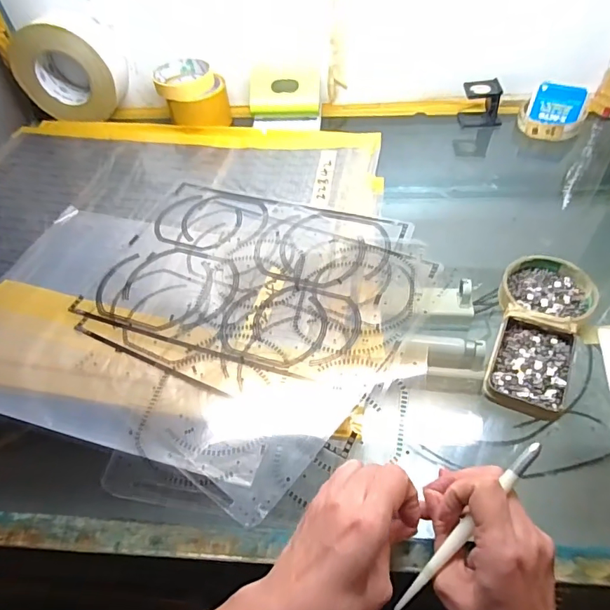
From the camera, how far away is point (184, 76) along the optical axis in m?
0.712

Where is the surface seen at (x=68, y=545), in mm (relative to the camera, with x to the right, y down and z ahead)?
(-174, 178, 338)

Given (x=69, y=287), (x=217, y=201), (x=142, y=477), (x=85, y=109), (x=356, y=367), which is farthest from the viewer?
(x=85, y=109)

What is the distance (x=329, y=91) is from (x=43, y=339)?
0.535 metres

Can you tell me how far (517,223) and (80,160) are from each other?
698mm

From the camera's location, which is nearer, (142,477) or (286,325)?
(142,477)

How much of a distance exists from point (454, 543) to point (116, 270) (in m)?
0.416

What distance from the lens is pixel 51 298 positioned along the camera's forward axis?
1.578ft

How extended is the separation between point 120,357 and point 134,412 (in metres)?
0.066

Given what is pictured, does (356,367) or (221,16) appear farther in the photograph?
(221,16)

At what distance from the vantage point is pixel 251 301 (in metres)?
0.467

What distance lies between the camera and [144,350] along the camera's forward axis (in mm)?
431

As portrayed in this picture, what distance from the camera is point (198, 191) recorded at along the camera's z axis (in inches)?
23.68

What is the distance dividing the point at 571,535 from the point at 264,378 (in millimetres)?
392

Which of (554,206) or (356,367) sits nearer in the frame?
(356,367)

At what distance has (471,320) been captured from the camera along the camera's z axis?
0.654 m

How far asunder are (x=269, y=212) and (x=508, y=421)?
38.4cm

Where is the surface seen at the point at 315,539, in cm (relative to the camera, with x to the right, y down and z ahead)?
(0.7, 14.5, 28.2)

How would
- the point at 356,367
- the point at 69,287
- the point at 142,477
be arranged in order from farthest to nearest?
the point at 69,287 → the point at 356,367 → the point at 142,477

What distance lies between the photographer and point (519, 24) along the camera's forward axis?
27.69 inches

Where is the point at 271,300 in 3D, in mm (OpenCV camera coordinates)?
(-33, -3, 465)

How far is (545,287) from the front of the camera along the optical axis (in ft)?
1.496

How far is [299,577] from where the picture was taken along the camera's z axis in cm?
27.3
